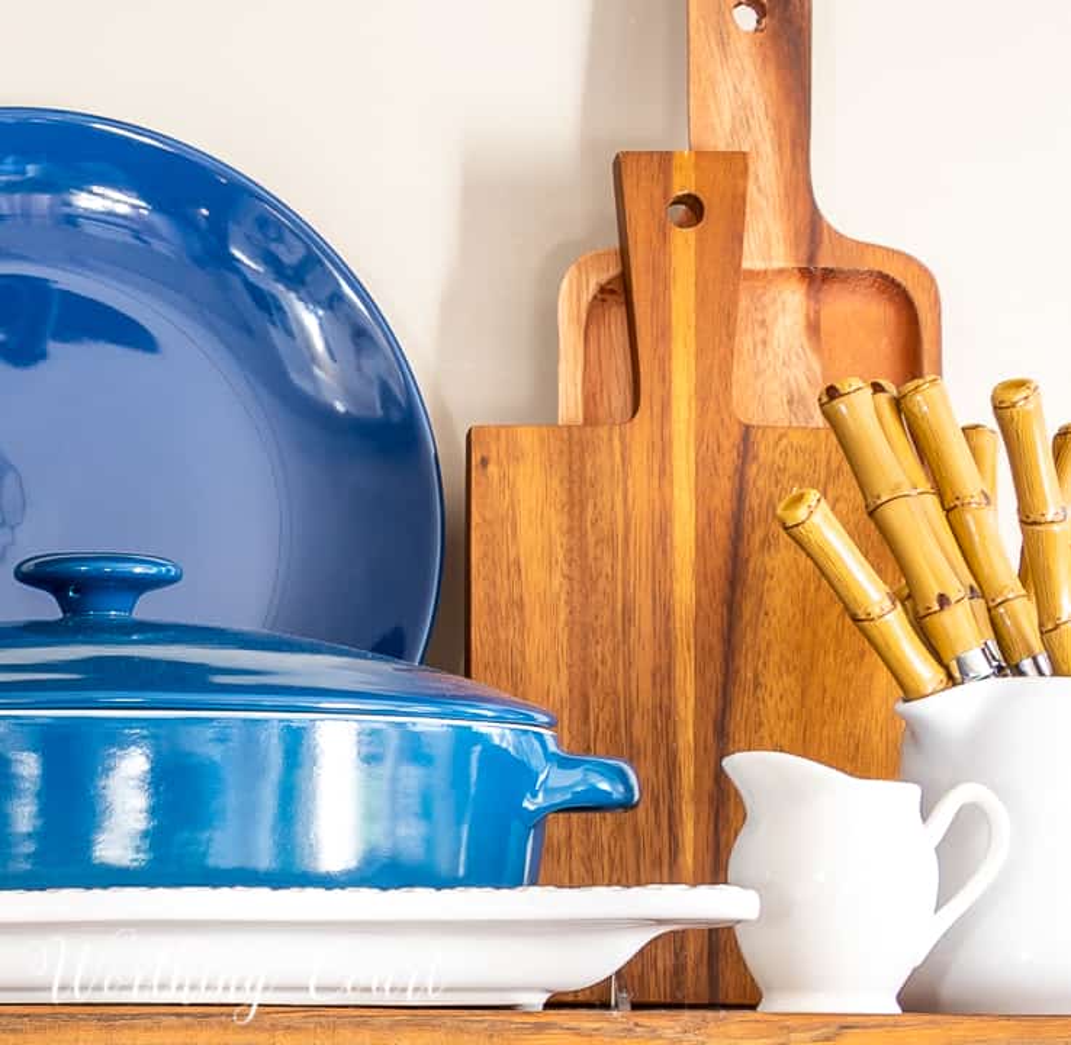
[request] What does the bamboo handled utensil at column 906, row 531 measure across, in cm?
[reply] About 1.7 cm
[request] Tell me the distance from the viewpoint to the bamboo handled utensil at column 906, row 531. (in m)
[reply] About 1.089 m
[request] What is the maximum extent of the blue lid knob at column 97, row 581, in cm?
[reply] About 5.8 cm
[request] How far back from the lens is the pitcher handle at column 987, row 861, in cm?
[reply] About 102.3 cm
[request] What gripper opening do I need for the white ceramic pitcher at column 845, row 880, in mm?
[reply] About 86 mm
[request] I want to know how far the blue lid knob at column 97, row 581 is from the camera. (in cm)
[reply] About 102.3 cm
